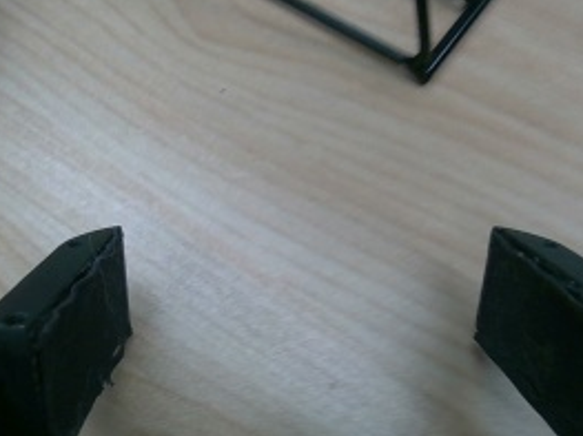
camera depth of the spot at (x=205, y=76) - 0.132 m
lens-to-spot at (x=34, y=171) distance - 0.115 m
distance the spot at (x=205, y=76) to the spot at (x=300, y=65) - 0.027 m
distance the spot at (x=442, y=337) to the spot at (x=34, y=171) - 0.104 m
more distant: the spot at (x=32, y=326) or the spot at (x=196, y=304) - the spot at (x=196, y=304)
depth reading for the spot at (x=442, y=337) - 0.106 m
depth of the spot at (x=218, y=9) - 0.142 m
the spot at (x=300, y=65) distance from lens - 0.135 m
